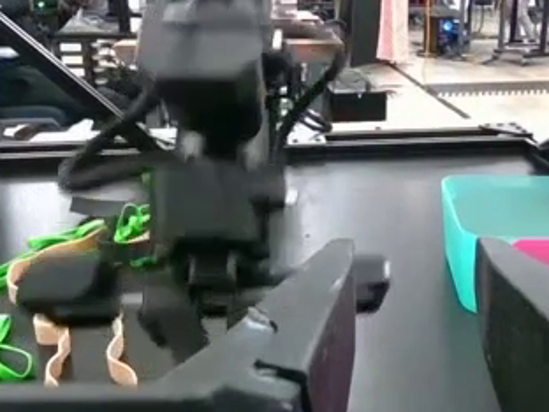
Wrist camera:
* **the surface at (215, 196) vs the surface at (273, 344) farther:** The surface at (215, 196)
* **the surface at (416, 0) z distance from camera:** 461.3 cm
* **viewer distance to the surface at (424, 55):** 471.7 cm
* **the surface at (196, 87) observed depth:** 25.4 cm
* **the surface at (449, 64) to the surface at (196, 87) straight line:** 477.7 cm
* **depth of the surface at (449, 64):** 464.3 cm
